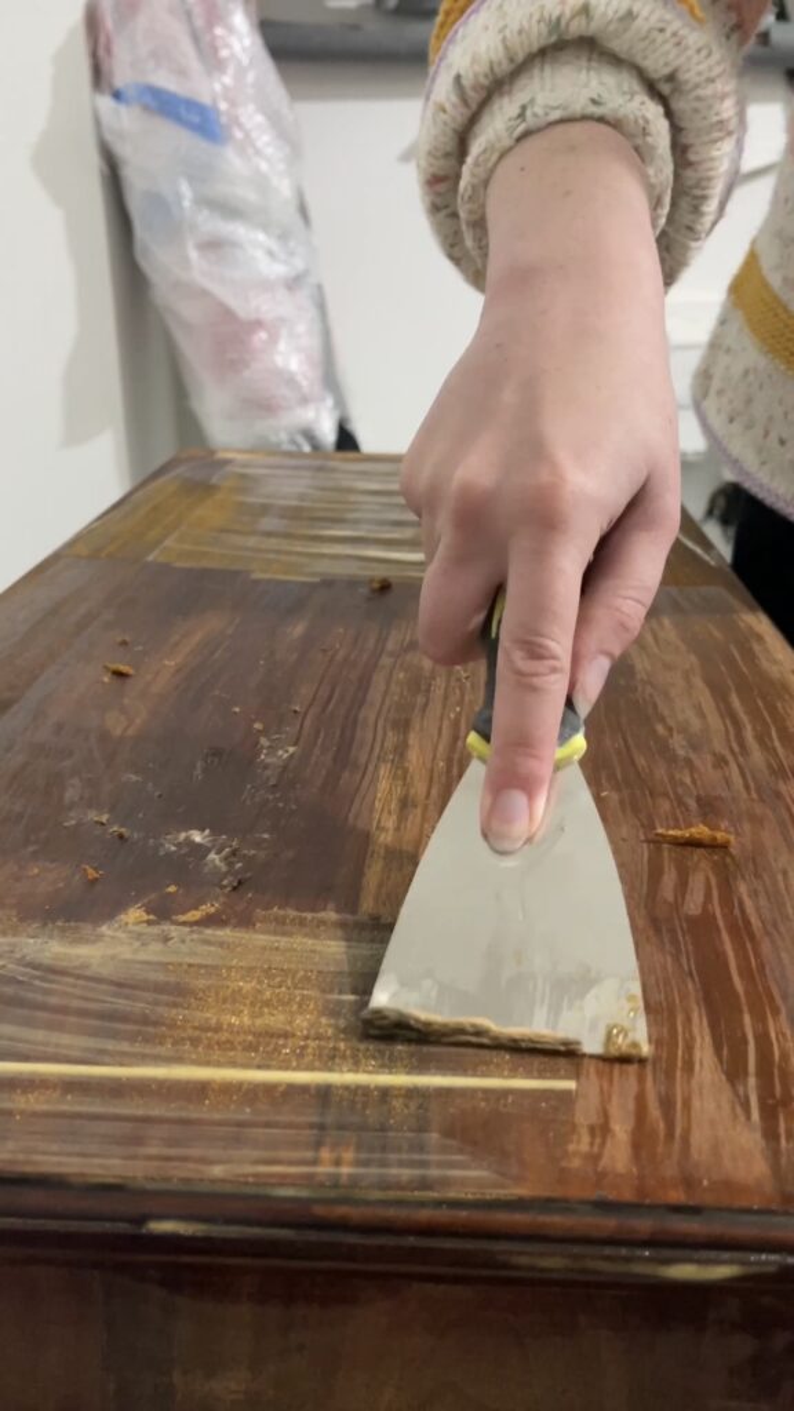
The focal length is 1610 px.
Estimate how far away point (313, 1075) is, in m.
0.47
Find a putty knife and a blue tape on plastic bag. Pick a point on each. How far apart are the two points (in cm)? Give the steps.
Putty knife: pixel (516, 925), depth: about 51.0 cm
Blue tape on plastic bag: pixel (174, 109), depth: about 130.8 cm
Difference in the image plane: about 59.6 cm
Depth difference = 130.8 - 51.0 = 79.8 cm
Straight-line distance = sqrt(difference in the image plane^2 + depth difference^2) = sqrt(59.6^2 + 79.8^2) = 99.6 cm
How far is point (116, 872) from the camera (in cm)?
56.6
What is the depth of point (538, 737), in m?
0.49
